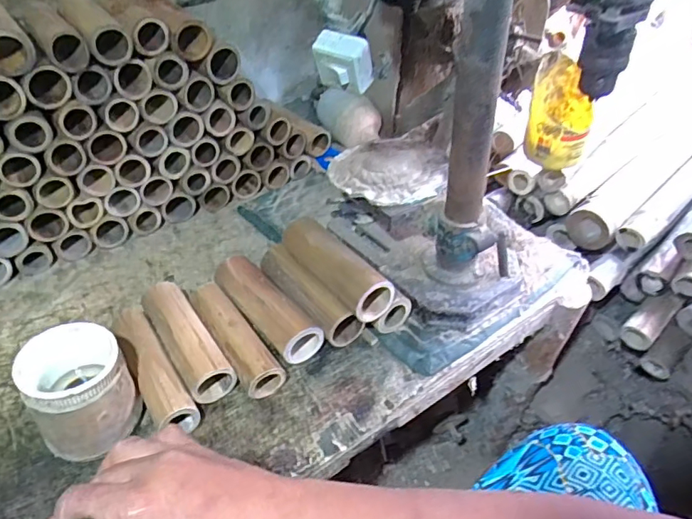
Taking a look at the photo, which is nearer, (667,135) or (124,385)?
(124,385)

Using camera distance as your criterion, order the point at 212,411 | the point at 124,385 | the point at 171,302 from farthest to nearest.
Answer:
the point at 171,302 > the point at 212,411 > the point at 124,385

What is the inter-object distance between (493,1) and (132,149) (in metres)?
0.542

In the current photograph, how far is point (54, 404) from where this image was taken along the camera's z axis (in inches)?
19.65

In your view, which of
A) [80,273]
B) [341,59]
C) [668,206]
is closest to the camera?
[341,59]

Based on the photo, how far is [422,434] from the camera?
103.8 centimetres

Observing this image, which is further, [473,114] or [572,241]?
[572,241]

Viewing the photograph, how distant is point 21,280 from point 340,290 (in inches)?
19.54

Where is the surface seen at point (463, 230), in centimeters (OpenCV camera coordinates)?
(14.9, -3.7, 65.9)

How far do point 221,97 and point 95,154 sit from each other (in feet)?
0.678

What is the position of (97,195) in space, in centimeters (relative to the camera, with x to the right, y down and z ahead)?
(-37.5, -9.7, 77.6)

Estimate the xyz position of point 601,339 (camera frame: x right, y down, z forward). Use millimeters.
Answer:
(487, 153, 986)

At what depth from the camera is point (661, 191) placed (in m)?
0.937

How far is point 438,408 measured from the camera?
39.97 inches

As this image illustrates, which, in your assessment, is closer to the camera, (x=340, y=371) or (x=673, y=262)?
(x=340, y=371)

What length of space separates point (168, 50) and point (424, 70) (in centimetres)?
47.3

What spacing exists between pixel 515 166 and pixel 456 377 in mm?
444

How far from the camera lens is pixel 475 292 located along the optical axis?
68.8cm

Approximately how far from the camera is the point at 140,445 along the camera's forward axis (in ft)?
1.029

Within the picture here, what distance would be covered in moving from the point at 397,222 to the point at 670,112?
81.6 cm

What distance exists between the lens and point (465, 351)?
66.3 centimetres

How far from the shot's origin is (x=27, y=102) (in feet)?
2.174

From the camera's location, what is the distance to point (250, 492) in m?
0.280
